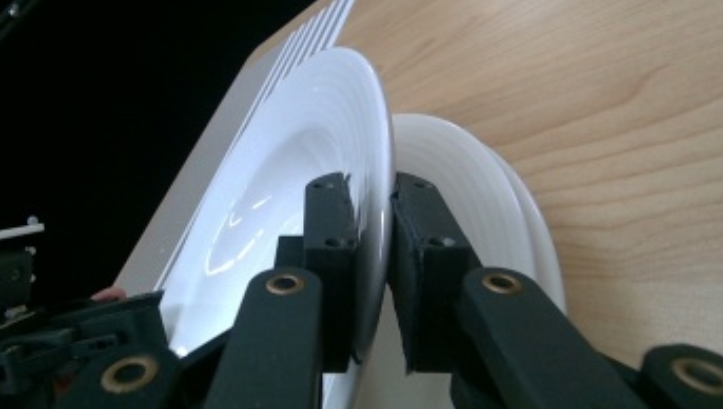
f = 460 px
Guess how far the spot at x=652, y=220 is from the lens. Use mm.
149
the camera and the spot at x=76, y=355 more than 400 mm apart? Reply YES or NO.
NO
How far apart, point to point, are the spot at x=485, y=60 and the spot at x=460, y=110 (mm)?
35
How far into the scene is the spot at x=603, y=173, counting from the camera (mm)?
170
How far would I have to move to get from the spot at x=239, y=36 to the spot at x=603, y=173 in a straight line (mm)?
1324
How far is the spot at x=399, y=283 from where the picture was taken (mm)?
88
